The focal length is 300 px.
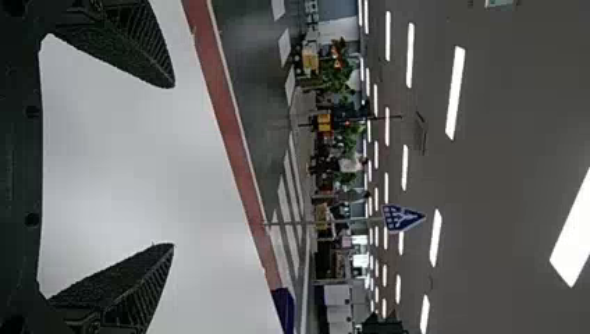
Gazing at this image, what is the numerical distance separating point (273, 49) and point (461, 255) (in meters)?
4.70

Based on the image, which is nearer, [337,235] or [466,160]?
[466,160]

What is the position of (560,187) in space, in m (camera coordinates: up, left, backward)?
(-0.171, -2.109, -2.375)

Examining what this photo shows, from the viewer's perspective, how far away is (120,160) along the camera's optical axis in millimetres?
329

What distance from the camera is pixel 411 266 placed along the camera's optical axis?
21.876 ft

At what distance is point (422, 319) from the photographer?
20.080 feet

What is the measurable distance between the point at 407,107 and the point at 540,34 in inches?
165.62

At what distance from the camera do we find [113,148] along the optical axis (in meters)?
0.32

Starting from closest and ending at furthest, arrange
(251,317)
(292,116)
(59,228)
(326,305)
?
(59,228), (251,317), (292,116), (326,305)

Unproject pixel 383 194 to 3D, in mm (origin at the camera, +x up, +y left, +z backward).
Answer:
(-768, -2375, -8127)

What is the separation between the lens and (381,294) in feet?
25.42

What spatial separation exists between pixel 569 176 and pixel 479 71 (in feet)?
5.37

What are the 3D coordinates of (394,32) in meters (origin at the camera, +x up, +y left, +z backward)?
(3.201, -2.386, -7.208)

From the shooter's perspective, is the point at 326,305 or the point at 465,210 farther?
the point at 326,305

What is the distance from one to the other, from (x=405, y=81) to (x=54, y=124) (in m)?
7.03

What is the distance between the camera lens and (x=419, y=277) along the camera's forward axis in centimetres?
622.1

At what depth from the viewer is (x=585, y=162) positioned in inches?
83.77

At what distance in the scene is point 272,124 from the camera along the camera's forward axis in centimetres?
501.4

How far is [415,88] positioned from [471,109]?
2.32 metres

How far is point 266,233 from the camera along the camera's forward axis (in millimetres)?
4053

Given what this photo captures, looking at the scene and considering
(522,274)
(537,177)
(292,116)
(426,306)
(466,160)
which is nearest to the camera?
(537,177)

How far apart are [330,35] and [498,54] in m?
7.95
